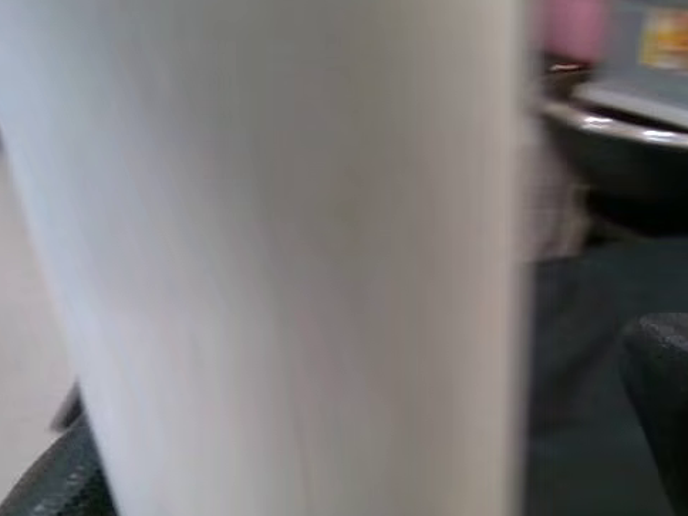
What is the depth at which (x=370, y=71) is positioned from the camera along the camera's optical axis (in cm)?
4.7

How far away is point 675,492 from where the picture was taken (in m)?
0.076

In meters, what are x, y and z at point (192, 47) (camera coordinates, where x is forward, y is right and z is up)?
(0.046, -0.012, 0.016)

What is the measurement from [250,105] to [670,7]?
60.7 cm

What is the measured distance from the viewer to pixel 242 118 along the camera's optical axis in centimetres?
4.8

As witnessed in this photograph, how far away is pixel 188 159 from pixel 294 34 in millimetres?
13

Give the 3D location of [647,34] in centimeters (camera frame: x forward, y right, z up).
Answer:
(55.1, 29.7, 21.9)

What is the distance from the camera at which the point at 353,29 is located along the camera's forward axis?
0.046 m

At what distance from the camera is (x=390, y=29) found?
4.6 cm

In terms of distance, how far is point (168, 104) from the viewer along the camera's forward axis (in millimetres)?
48

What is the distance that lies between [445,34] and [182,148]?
23mm

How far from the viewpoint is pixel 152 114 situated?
0.048 m

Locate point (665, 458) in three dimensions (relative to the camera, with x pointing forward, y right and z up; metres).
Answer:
(0.078, 0.046, -0.029)

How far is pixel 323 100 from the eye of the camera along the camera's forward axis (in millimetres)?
47

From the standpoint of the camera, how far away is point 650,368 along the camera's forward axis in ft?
0.266
